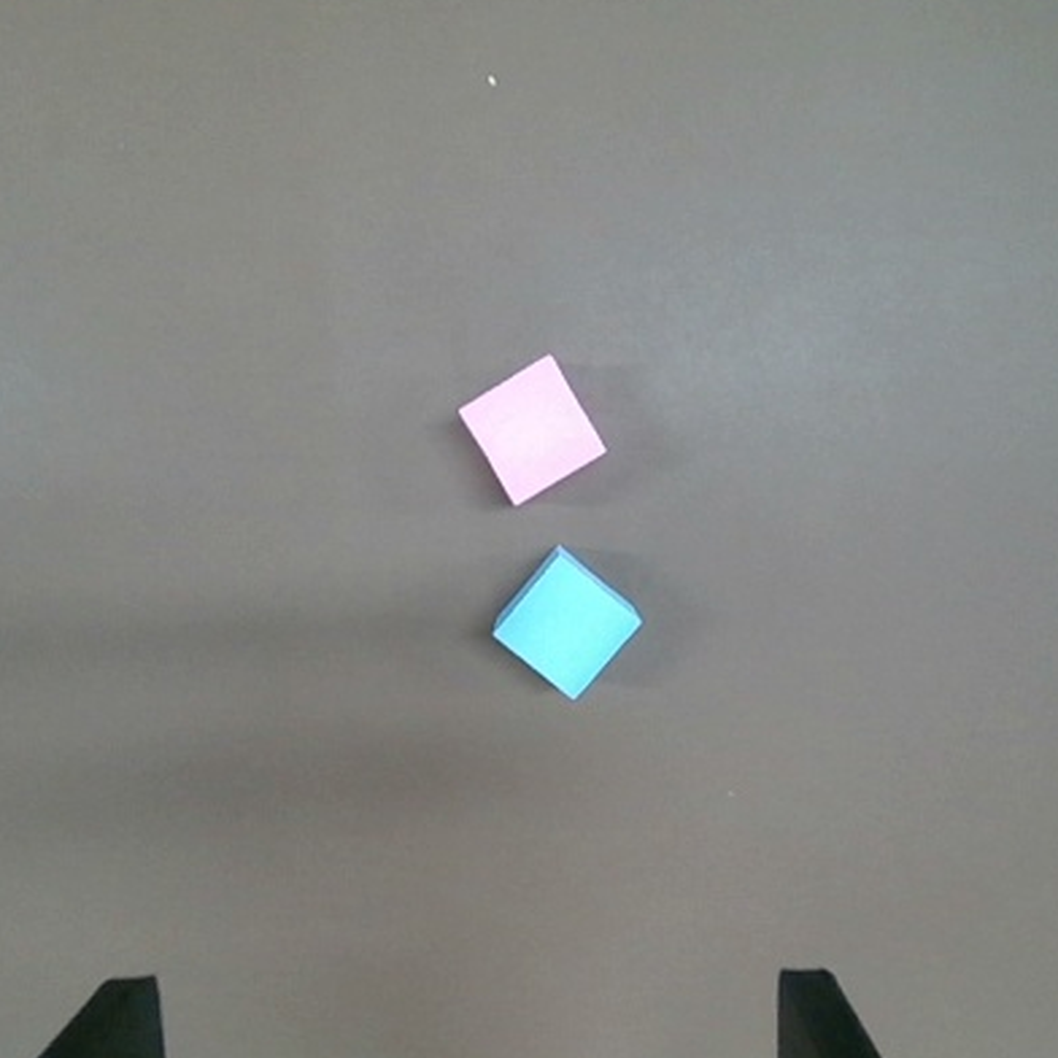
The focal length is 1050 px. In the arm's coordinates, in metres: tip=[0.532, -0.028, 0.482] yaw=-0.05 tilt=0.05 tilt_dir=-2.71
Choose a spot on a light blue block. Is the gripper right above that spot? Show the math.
Light blue block: pixel (562, 622)
Where the gripper would land: (545, 613)
Offset right in the image ≈ 0.010 m
Offset up in the image ≈ -0.004 m
Image right, in the arm's axes = (cos(yaw), sin(yaw)) = (cos(-0.05), sin(-0.05)) = (0.999, -0.050)
Image up, in the arm's axes = (-sin(yaw), cos(yaw)) = (0.050, 0.999)
Move = offset right × image right + offset up × image up = 0.010 × (0.999, -0.050) + (-0.004) × (0.050, 0.999) = (0.010, -0.004) m
Goal = tip + move = (0.532, -0.028) + (0.010, -0.004) = (0.542, -0.032) m
Distance to move = √(0.010² + (-0.004)²) = 0.011 m
Lined up (within 0.02 m)? 0.011 < 0.02, so yes
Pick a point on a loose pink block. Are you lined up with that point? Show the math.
Loose pink block: pixel (535, 427)
Where the gripper would land: (545, 613)
Offset right in the image ≈ -0.004 m
Offset up in the image ≈ 0.103 m
Image right, in the arm's axes = (cos(yaw), sin(yaw)) = (cos(-0.05), sin(-0.05)) = (0.999, -0.050)
Image up, in the arm's axes = (-sin(yaw), cos(yaw)) = (0.050, 0.999)
Move = offset right × image right + offset up × image up = -0.004 × (0.999, -0.050) + 0.103 × (0.050, 0.999) = (0.001, 0.103) m
Goal = tip + move = (0.532, -0.028) + (0.001, 0.103) = (0.533, 0.075) m
Distance to move = √(0.001² + 0.103²) = 0.103 m
Lined up (within 0.02 m)? 0.103 ≥ 0.02, so no
